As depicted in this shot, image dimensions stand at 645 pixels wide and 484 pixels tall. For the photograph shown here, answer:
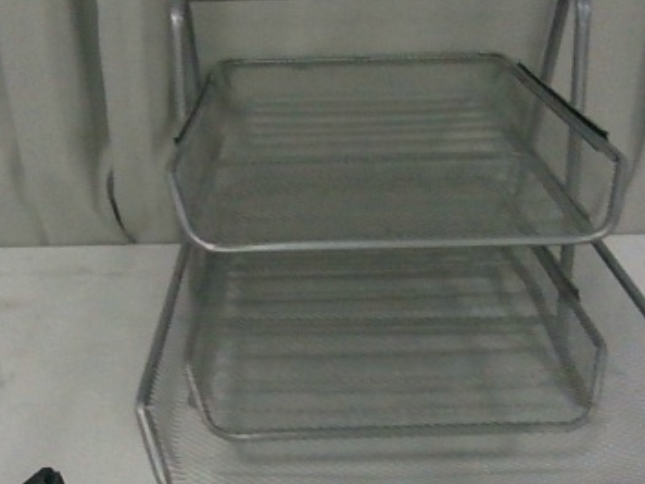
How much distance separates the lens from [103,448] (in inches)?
18.84

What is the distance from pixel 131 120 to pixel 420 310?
309 mm

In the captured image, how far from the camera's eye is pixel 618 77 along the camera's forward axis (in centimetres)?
69.5

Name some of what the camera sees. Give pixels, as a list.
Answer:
- three-tier rack (394, 281)

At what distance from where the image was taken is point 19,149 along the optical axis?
26.72 inches

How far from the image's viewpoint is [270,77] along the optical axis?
681 millimetres

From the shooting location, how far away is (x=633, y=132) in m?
0.721

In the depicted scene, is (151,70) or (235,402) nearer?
(235,402)

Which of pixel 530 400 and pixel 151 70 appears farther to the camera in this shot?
pixel 151 70

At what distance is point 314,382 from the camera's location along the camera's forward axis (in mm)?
545

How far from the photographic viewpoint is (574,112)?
51.7cm

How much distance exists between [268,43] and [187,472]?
0.444m

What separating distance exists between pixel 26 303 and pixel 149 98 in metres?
0.215

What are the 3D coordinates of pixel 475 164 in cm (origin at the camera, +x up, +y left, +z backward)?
(7.3, -14.5, -71.7)

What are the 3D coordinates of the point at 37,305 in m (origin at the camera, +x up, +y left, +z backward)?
(-0.057, 0.257, -0.641)

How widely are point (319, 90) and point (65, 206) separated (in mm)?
268

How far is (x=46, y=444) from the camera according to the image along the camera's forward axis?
48.1 centimetres
